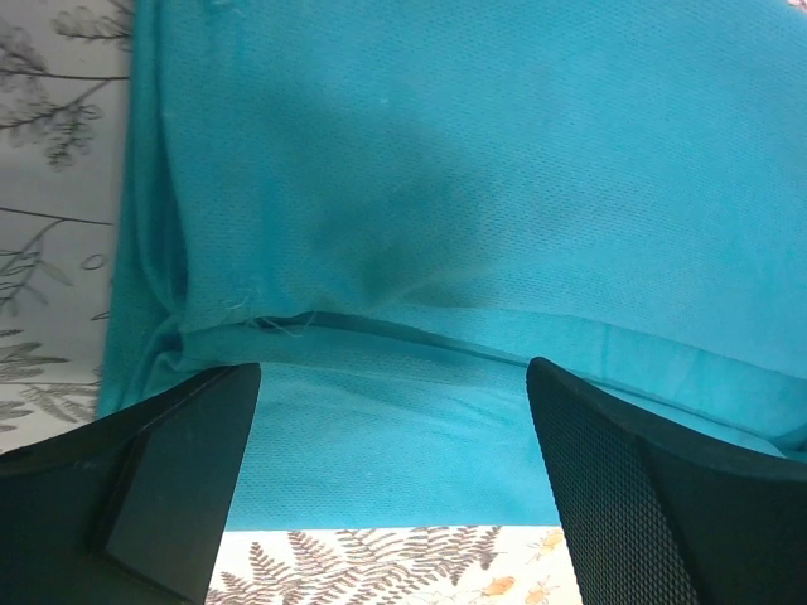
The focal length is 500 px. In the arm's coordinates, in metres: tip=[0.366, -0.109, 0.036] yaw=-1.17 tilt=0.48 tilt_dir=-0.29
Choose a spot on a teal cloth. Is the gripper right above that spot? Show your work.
Teal cloth: at (391, 201)
Where the gripper would land: (370, 331)
Offset right in the picture: about 0.008 m
Offset up in the picture: about 0.044 m
Picture right, in the arm's axes = (cos(yaw), sin(yaw)) = (cos(-1.17), sin(-1.17)) = (0.390, -0.921)
Picture up, in the arm's axes = (-sin(yaw), cos(yaw)) = (0.921, 0.390)
Move = offset right * picture right + offset up * picture up = 0.008 * (0.390, -0.921) + 0.044 * (0.921, 0.390) = (0.044, 0.010) m
Target = tip + move = (0.366, -0.109) + (0.044, 0.010) = (0.410, -0.099) m
Length of the move = sqrt(0.044^2 + 0.010^2) = 0.045 m
Lined up (within 0.02 m)? 0.045 >= 0.02, so no
